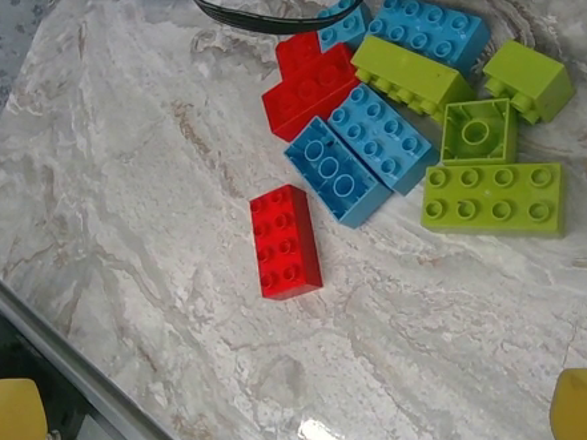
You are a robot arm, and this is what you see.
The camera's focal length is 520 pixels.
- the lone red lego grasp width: 3.6 centimetres
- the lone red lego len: 6.6 centimetres
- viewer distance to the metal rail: 37.4 centimetres
